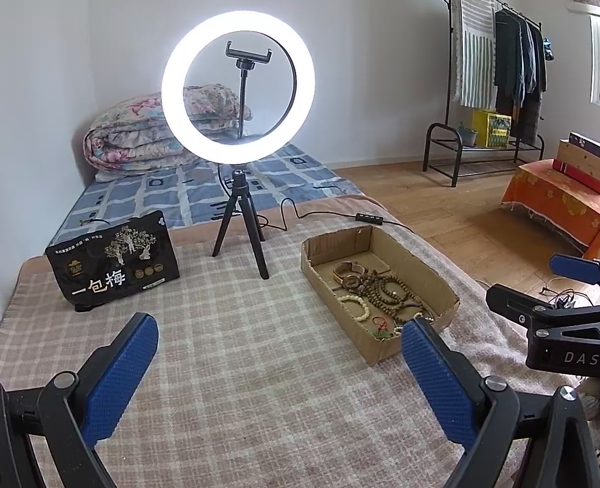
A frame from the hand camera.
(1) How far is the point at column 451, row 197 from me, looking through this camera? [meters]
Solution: About 1.706 meters
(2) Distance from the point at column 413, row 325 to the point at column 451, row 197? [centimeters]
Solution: About 186.0 centimeters
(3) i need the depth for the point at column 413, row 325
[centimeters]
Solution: About 10.9 centimeters
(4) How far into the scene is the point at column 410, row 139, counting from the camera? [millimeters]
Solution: About 2167 millimeters
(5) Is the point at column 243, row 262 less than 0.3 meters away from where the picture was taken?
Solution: Nope
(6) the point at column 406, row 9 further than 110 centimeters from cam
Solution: Yep
